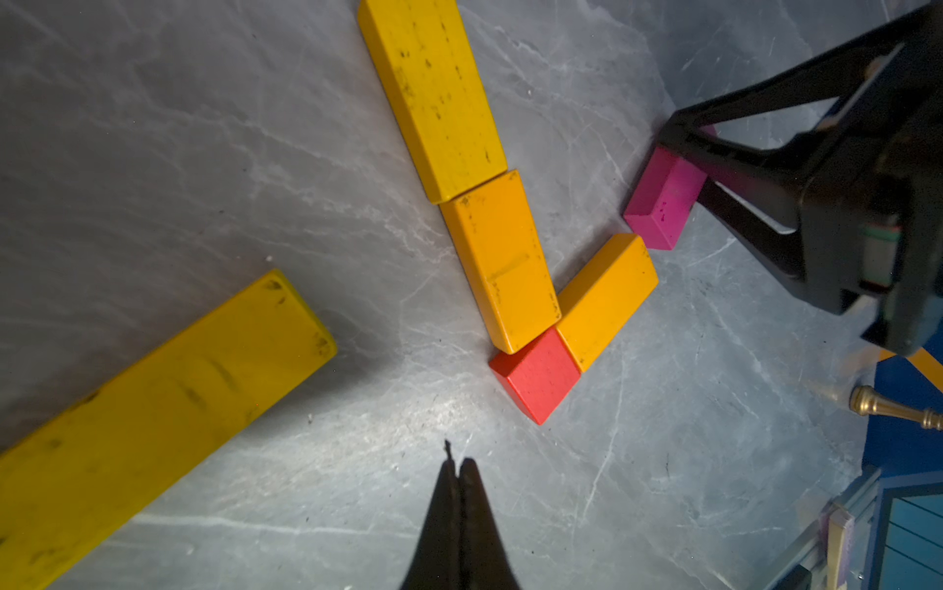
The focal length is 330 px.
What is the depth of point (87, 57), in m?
0.081
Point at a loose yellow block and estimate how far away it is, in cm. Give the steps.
Pixel: (153, 409)
Edge pixels: (103, 384), (179, 479)
Apparent size = sqrt((179 - 103)^2 + (479 - 384)^2) = 122 px
Physical size: about 2.9 cm
Distance from the camera = focal length * physical size / apparent size = 330 * 2.9 / 122 = 7.8 cm
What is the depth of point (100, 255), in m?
0.087
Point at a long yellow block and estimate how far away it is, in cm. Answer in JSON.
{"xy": [433, 92], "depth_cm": 10.6}
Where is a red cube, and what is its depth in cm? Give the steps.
Pixel: (536, 374)
Edge pixels: (510, 395), (572, 358)
Apparent size = sqrt((572 - 510)^2 + (395 - 358)^2) = 72 px
Physical size: about 3.3 cm
Distance from the camera = focal length * physical size / apparent size = 330 * 3.3 / 72 = 15.1 cm
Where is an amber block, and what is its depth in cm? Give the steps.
Pixel: (503, 261)
Edge pixels: (478, 187), (535, 336)
Apparent size = sqrt((535 - 478)^2 + (336 - 187)^2) = 160 px
Physical size: about 6.0 cm
Distance from the camera = focal length * physical size / apparent size = 330 * 6.0 / 160 = 12.4 cm
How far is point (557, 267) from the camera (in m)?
0.155
